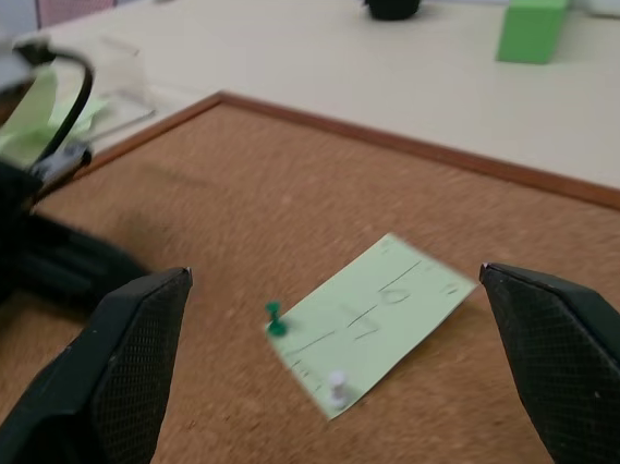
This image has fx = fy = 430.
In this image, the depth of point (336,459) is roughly 13.7 centimeters.
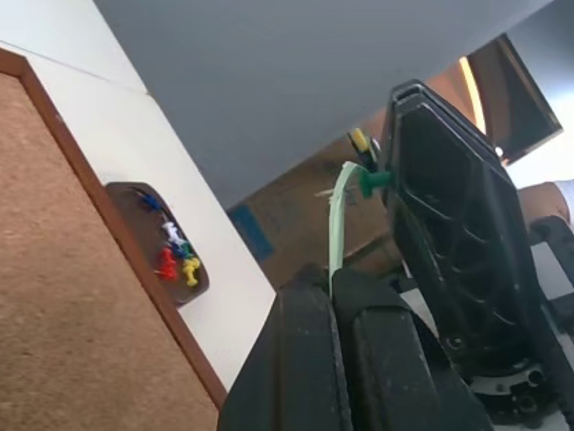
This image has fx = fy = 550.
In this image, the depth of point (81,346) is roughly 21.6 centimeters.
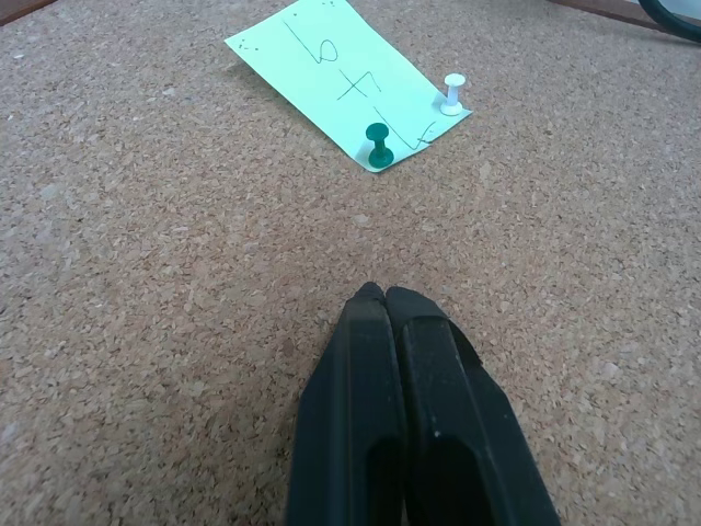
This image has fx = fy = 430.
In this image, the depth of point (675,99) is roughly 17.2 centimeters.
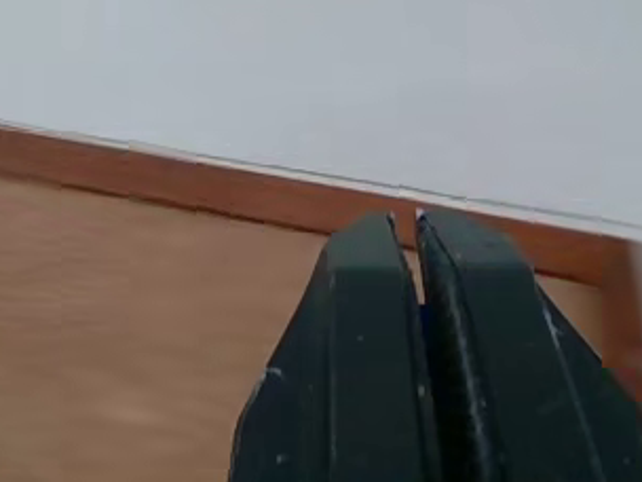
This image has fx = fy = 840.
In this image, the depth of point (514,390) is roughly 6.6 centimeters.
